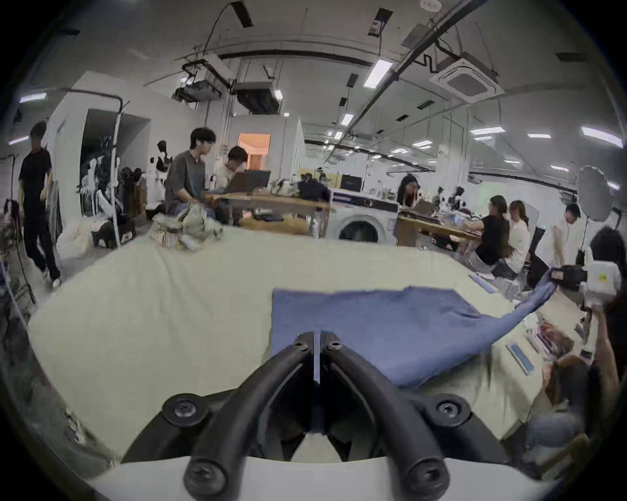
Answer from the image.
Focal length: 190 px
Prompt: depth from camera for the surface at (376,215)
Response: around 145 centimetres

Prompt: Which one is deeper in the image, the surface at (324,186) or the surface at (174,134)?
Response: the surface at (174,134)

Prompt: Nearer to camera: the surface at (294,171), or the surface at (339,227)?
Response: the surface at (339,227)

Prompt: Guess how far the surface at (198,189) is from the lens.
Response: around 145 centimetres

Prompt: How far back from the lens is the surface at (393,237)?
Response: around 153 centimetres

Prompt: how far apart the surface at (324,186) and the surface at (294,171)
Response: around 530 centimetres

